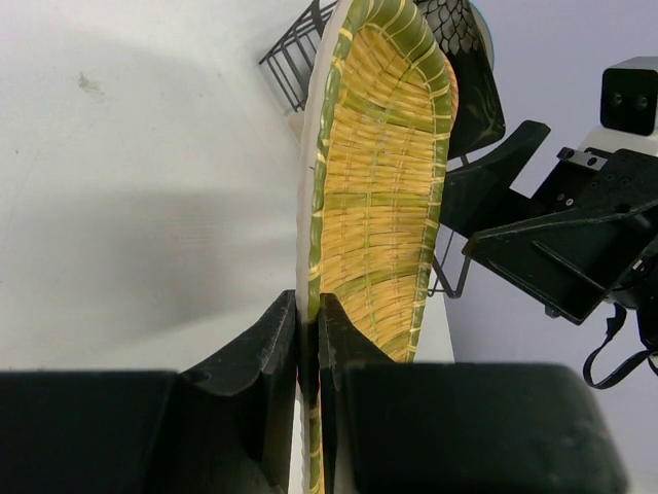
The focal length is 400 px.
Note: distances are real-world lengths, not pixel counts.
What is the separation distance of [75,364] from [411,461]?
30.7 cm

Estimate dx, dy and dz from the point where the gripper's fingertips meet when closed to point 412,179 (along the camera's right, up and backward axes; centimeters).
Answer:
(5.7, 6.0, -8.5)

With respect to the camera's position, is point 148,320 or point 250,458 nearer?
point 250,458

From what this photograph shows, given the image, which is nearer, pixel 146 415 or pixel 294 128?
pixel 146 415

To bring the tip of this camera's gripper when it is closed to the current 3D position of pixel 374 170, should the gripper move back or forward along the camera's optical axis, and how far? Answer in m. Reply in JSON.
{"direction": "forward", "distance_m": 0.068}

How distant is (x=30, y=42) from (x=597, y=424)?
37.1 centimetres

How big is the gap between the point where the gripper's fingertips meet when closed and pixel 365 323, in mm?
84

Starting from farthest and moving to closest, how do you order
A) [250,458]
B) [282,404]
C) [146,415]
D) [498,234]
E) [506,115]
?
[506,115]
[498,234]
[282,404]
[250,458]
[146,415]

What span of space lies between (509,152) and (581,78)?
21.23 inches

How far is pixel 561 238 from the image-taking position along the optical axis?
0.687ft

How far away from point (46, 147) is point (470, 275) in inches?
29.16

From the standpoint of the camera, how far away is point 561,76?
691 millimetres

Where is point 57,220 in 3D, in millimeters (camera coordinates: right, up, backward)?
(-186, 23, -276)

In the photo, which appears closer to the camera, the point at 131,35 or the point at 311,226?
the point at 311,226

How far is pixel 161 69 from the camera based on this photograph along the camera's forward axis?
35.8 cm

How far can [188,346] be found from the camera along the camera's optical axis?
13.48 inches

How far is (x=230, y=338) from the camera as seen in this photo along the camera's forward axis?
0.378m

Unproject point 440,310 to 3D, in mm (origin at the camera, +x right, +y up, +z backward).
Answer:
(226, -111, -783)

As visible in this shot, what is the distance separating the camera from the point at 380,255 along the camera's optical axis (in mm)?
232

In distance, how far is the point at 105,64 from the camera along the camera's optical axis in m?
0.317

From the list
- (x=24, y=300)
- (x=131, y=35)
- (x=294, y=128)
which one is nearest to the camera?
(x=24, y=300)

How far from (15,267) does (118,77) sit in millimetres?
170

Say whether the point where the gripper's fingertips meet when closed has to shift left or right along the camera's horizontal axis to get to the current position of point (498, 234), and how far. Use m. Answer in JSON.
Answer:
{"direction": "right", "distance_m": 0.094}

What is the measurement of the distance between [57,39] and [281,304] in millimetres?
300

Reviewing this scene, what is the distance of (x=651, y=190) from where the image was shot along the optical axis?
0.202 metres

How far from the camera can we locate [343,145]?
0.195 m

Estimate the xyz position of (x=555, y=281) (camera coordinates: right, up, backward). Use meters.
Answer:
(0.125, -0.015, -0.216)
